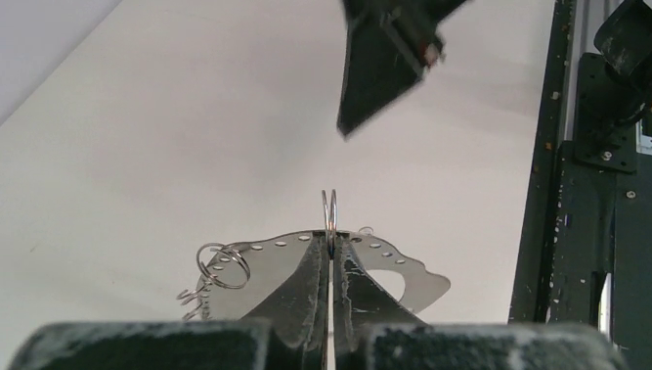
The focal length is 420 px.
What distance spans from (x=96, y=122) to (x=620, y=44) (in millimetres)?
660

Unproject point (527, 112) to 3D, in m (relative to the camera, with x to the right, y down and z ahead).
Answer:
(0.270, -0.097, 0.555)

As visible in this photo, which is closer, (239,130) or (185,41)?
(239,130)

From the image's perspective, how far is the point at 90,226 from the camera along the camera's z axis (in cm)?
50.3

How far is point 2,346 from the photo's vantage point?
43.1cm

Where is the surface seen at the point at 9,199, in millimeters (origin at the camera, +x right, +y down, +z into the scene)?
(-396, 18, 531)

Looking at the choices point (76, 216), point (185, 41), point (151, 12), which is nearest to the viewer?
point (76, 216)

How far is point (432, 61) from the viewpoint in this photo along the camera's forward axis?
0.990ft

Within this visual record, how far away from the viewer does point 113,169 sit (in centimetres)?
54.7

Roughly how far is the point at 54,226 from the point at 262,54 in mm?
367

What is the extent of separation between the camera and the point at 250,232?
0.485 metres

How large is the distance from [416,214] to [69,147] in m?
0.466

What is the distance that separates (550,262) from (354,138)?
0.272 metres

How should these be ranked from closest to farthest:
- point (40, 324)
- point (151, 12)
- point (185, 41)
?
point (40, 324) < point (185, 41) < point (151, 12)

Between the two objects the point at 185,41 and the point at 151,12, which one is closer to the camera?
the point at 185,41

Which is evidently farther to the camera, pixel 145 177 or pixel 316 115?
pixel 316 115

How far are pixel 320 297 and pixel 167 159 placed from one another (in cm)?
50.5

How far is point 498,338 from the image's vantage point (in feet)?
0.106

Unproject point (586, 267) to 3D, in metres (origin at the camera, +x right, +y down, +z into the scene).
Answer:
(0.274, 0.087, 0.430)

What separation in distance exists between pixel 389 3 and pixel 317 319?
0.858ft

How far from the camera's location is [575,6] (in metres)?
0.665

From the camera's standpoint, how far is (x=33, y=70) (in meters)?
0.633

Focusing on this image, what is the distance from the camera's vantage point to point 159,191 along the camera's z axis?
0.524 metres
